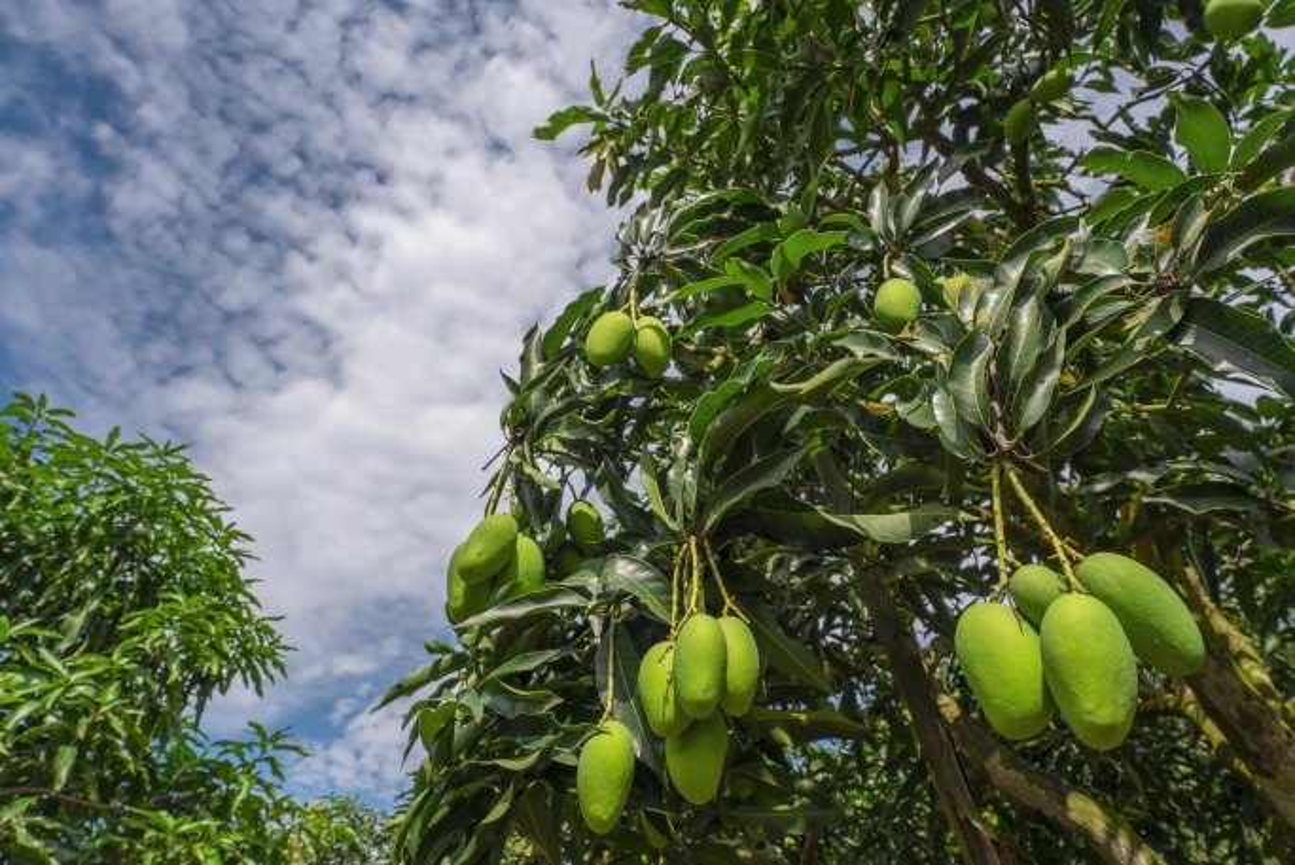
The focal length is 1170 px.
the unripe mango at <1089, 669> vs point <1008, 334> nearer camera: the unripe mango at <1089, 669>
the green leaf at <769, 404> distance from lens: 1.083 m
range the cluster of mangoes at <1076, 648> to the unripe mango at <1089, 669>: 0.018 m
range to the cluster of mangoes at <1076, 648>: 0.826 m
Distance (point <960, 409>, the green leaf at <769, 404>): 0.176 m
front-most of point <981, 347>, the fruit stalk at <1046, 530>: the fruit stalk at <1046, 530>
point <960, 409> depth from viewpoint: 0.997 m
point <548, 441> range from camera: 1.361 m
